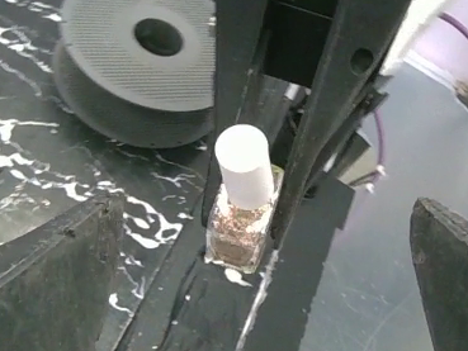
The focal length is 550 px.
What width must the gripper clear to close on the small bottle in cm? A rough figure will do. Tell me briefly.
Roughly 2 centimeters.
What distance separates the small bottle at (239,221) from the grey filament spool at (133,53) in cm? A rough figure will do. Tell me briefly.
Just about 40 centimeters.
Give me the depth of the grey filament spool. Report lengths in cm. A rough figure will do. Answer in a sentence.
It's 55 centimeters away.
